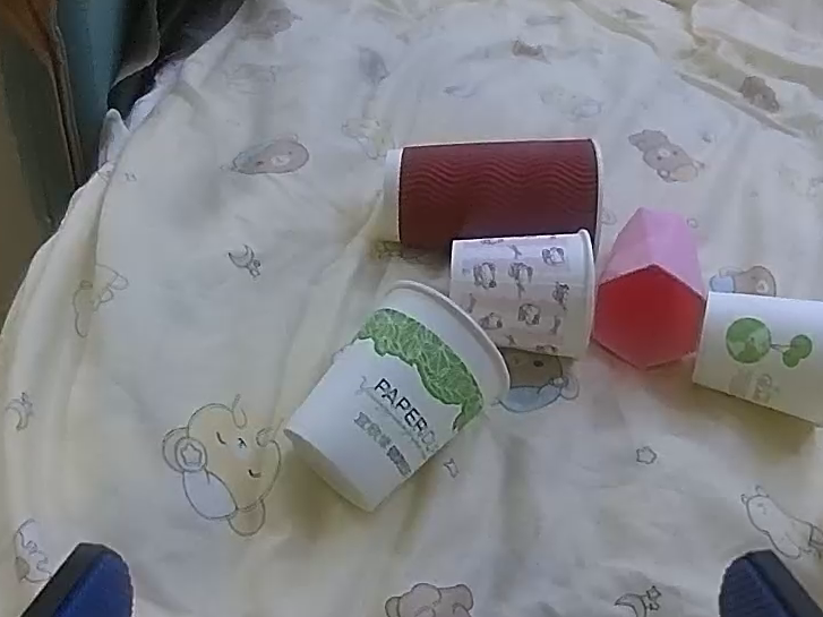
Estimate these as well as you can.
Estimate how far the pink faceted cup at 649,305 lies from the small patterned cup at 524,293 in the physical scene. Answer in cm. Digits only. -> 7.5
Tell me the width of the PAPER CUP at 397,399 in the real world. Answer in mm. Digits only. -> 60
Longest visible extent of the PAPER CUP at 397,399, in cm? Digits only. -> 9.0
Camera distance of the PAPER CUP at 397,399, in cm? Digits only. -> 28.1
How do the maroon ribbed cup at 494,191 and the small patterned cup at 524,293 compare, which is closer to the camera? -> small patterned cup
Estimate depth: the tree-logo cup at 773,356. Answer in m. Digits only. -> 0.331
